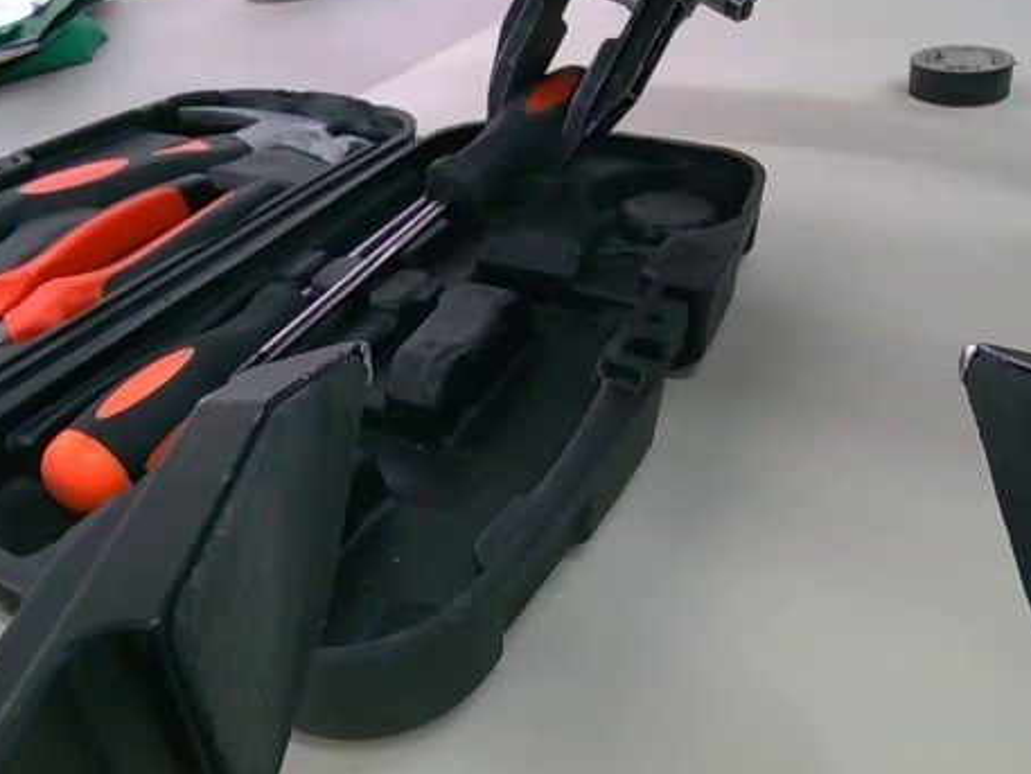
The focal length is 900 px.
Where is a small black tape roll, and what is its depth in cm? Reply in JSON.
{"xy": [962, 73], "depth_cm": 44.0}
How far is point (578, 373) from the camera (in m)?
0.245
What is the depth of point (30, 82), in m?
0.572
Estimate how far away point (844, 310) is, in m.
0.280
